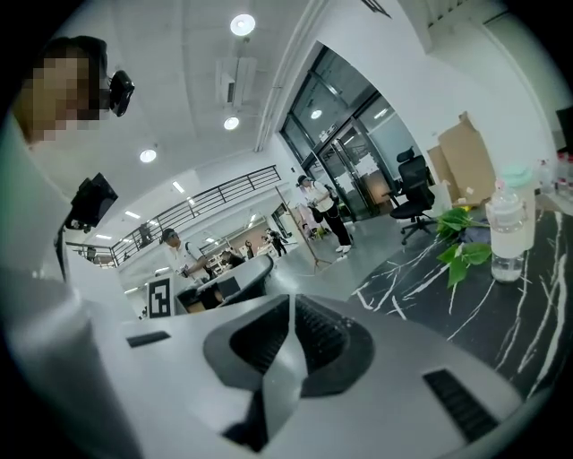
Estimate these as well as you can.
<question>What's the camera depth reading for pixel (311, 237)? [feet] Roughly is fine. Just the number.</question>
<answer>16</answer>
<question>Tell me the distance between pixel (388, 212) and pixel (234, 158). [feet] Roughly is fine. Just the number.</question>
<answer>19</answer>
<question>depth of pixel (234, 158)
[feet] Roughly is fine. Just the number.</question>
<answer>16</answer>
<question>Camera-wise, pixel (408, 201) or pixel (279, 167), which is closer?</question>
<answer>pixel (408, 201)</answer>
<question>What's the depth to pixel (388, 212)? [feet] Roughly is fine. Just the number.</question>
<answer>10</answer>
